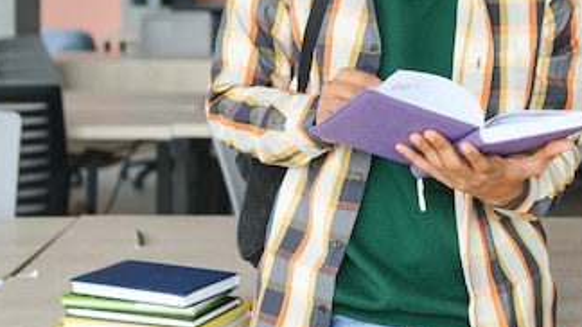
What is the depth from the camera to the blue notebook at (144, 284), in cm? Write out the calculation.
Edge pixels: (83, 274), (227, 292)
True size across the view ≈ 22.8 cm
Size in pixels = √((227 − 83)² + (292 − 274)²) = 145 px
Focal length ≈ 1160 px
Distance = focal length × true size / size in pixels = 1160 × 22.8 / 145 = 182.4 cm
